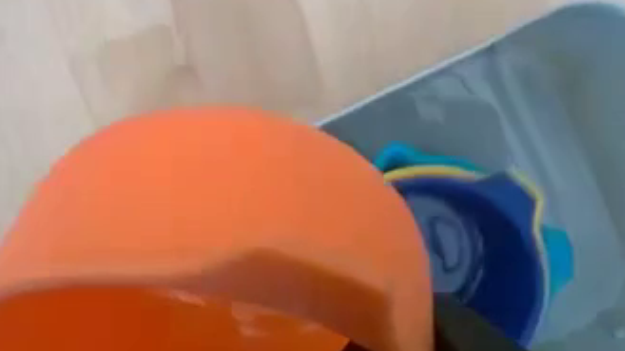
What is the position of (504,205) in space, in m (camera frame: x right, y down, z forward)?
(0.061, 0.010, 0.193)

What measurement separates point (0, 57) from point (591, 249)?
0.829 ft

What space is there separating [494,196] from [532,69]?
7.3cm

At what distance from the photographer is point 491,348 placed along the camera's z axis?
0.081 meters

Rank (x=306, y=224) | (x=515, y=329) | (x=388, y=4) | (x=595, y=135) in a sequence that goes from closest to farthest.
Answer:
(x=306, y=224)
(x=515, y=329)
(x=595, y=135)
(x=388, y=4)

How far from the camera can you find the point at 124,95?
0.256 m

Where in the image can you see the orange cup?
[192, 293]

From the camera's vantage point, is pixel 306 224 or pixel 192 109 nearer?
pixel 306 224

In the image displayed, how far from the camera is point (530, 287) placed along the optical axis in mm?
194

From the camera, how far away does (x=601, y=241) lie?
249 millimetres

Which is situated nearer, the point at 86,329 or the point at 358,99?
the point at 86,329

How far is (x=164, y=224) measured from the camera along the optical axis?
8.1cm

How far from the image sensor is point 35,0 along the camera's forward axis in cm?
25.3

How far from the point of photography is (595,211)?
0.245 m

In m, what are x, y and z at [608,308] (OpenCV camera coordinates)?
(0.128, 0.057, 0.255)

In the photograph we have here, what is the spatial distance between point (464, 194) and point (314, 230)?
0.123 metres

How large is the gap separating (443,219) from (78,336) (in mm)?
130

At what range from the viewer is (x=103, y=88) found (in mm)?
256
